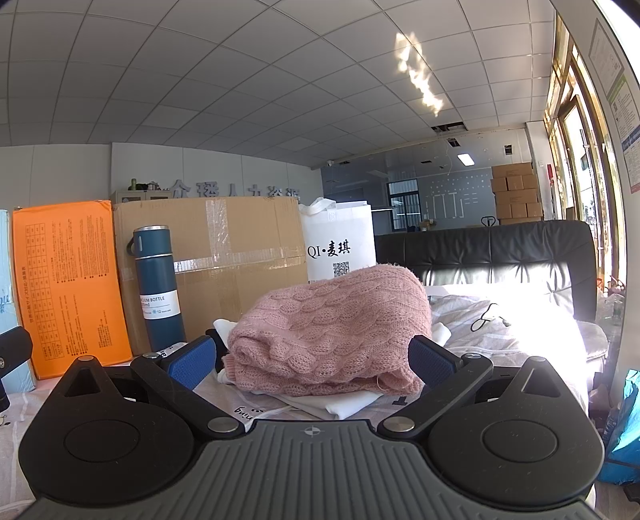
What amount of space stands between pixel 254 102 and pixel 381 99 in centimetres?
151.6

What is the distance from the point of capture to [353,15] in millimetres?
1643

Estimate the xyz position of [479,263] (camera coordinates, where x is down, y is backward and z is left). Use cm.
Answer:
(-1.3, -142.7, -90.8)

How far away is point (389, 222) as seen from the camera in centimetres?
576.3

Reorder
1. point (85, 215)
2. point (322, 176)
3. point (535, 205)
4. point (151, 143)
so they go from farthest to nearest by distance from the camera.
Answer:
point (322, 176)
point (151, 143)
point (535, 205)
point (85, 215)

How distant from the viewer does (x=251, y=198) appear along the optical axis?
0.600 metres

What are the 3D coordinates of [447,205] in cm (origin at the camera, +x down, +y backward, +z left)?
(-124.0, -554.4, -276.0)

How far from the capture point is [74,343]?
1.187 feet

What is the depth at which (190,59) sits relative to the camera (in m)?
1.929

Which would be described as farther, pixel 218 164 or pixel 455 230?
pixel 218 164

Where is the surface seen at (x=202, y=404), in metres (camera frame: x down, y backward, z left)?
(0.034, -0.065, 0.027)

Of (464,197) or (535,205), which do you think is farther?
(464,197)

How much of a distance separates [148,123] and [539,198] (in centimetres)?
519.5

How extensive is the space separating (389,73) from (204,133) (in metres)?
2.488

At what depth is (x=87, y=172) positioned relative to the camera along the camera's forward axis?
2.888m

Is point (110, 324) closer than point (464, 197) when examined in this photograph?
Yes

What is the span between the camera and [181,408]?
0.062 metres

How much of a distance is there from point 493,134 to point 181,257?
528.4cm

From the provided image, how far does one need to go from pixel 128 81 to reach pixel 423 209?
5.504 metres

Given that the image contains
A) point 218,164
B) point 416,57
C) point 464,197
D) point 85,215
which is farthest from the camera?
point 464,197

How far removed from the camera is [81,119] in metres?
2.251

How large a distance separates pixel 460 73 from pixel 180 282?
3.345 meters

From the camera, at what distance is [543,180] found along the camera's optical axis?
3.299 metres
